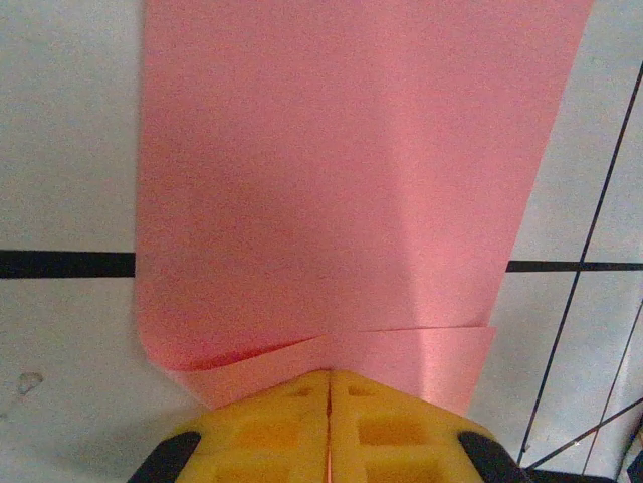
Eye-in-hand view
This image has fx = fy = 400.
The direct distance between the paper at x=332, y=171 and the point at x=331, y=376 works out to 4.3 cm.
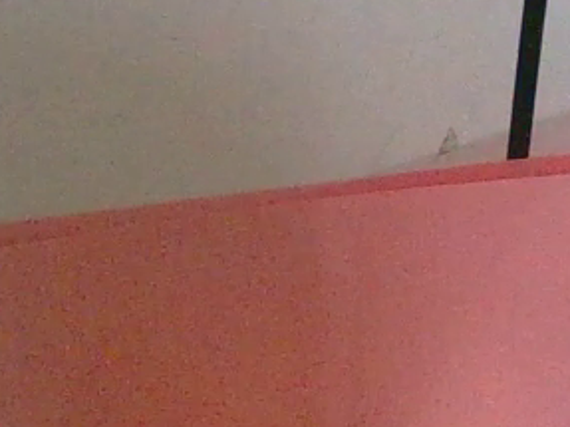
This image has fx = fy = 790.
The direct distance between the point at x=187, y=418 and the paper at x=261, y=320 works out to 1.2 cm.
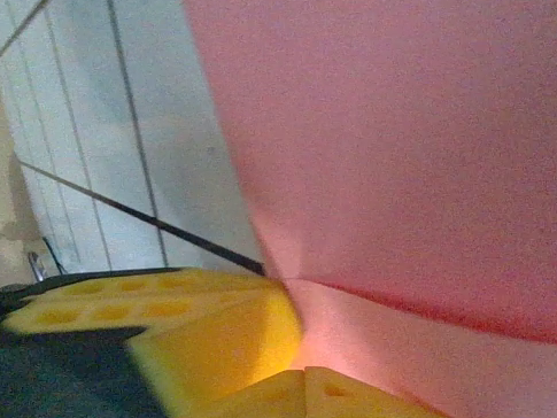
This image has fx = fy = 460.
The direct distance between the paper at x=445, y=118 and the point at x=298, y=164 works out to 3.7 cm.
